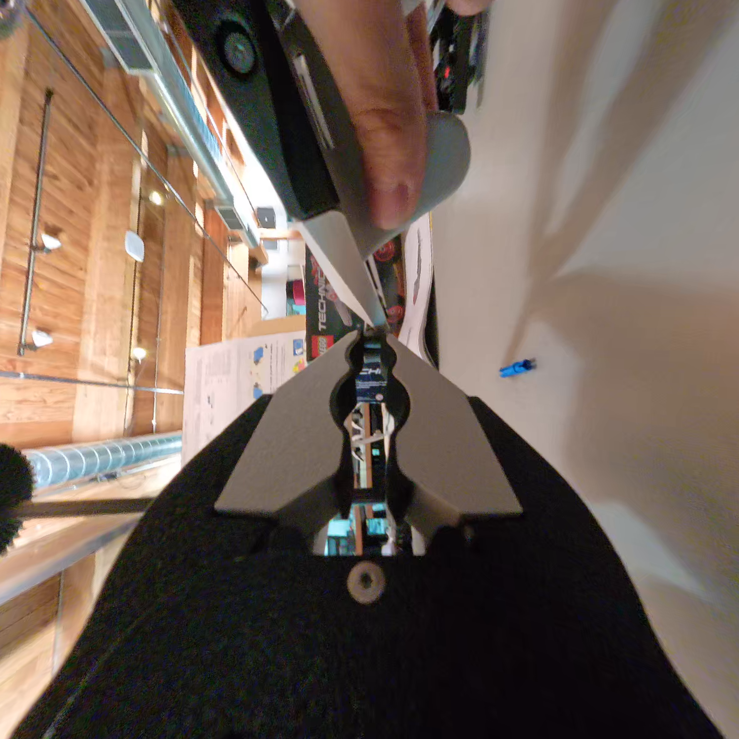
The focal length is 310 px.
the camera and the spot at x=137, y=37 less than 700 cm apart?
Yes.
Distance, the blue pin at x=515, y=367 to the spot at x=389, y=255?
35.4 cm.
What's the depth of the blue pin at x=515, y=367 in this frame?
14.3 cm.
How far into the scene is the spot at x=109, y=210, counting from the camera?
330.0 cm.
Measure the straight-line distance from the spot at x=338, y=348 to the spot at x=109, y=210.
453.4 cm.
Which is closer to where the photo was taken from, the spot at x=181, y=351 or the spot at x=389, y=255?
The spot at x=389, y=255.
